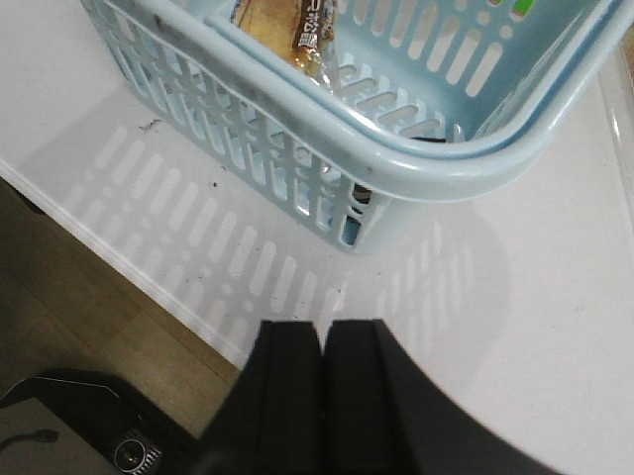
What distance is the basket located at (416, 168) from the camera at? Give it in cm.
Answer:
18.0
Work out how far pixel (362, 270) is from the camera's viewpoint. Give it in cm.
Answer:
36.1
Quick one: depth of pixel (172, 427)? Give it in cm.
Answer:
99.5
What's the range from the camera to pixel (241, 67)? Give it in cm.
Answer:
19.4
